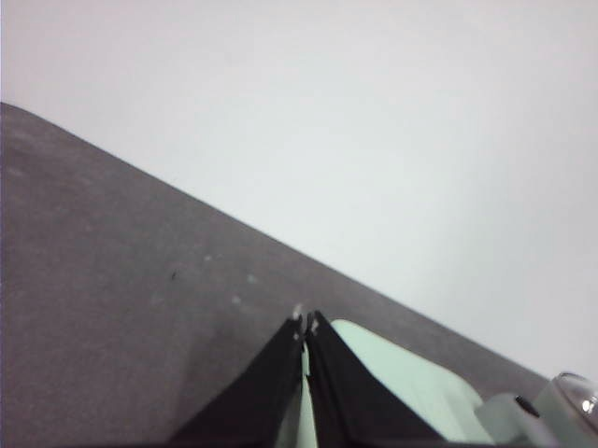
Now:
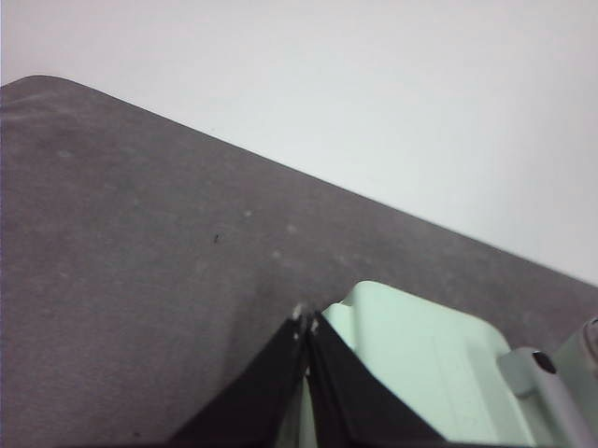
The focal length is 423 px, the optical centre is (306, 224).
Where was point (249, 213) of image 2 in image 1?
[208, 258]
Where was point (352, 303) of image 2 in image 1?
hidden
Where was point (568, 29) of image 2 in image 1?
[508, 126]
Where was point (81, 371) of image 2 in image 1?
[7, 388]
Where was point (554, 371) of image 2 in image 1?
[538, 414]
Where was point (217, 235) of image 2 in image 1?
[174, 273]
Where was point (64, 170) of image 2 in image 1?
[12, 186]
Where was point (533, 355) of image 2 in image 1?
[515, 399]
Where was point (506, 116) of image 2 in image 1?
[455, 197]
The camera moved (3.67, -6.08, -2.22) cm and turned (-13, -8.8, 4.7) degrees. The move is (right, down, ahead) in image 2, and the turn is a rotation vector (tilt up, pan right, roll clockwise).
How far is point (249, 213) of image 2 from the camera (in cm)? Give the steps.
Match in image 1: (208, 258)
Lens distortion: small
Corrected for the turn = (208, 258) rotated by (13, 8.8, -4.7) degrees = (274, 167)
Disparity in y = 167 − 213 = -46 px
Pixels from centre = 167 − 224 = -57 px
Depth = (focal length × move down − pixels from centre × move ahead) ÷ disparity = (423 × (-6.08) − (-57) × (-2.22)) ÷ (-46) = (-2571.84 − 126.54) ÷ (-46) = -2698.38 ÷ (-46) = 58.7 cm
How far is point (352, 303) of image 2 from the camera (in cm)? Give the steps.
Match in image 1: hidden, so can't triangulate
Depth ≈ 38.0 cm
